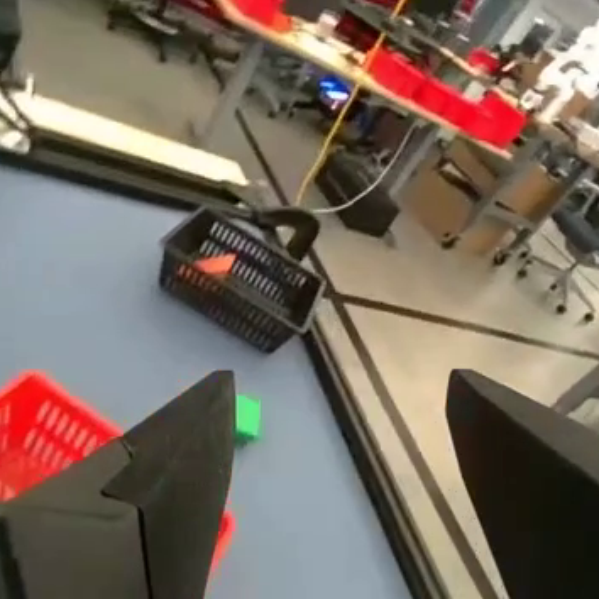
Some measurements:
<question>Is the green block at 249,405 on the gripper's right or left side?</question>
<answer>left</answer>
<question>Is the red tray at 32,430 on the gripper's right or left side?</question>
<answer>left</answer>
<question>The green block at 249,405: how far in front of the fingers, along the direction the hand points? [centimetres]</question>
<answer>about 28.0 centimetres</answer>
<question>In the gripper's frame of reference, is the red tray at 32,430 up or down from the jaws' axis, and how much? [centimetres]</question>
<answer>13.4 centimetres down</answer>
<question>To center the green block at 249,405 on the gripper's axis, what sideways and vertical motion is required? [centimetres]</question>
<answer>4.1 centimetres to the left; 17.6 centimetres down</answer>
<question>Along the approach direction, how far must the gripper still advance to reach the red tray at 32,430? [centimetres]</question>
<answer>about 18.1 centimetres</answer>
